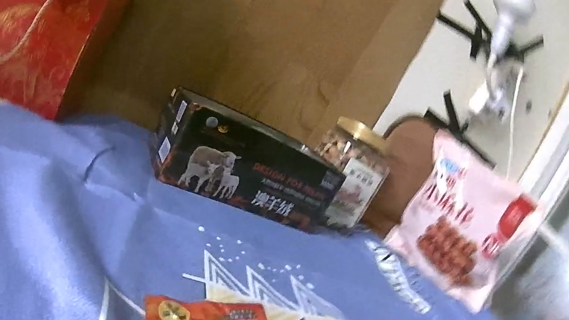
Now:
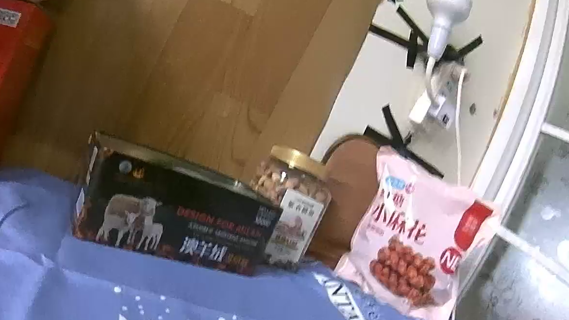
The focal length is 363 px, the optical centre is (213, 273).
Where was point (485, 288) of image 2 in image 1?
[521, 281]
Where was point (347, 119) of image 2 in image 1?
[409, 100]
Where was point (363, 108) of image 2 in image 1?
[425, 91]
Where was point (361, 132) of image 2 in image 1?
[421, 114]
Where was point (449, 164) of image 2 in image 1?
[501, 155]
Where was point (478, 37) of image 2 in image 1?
[540, 37]
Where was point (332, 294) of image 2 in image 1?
[380, 261]
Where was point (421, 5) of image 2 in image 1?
[487, 1]
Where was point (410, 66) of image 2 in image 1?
[473, 57]
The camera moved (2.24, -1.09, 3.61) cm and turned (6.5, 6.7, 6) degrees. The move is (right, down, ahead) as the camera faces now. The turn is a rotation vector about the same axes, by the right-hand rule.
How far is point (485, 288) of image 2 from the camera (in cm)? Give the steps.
Same point in image 1: (521, 281)
Lens distortion: too large to triangulate
Estimated depth ≈ 62.9 cm
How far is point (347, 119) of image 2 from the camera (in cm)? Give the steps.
Same point in image 1: (409, 100)
Lens distortion: too large to triangulate
Estimated depth ≈ 51.5 cm
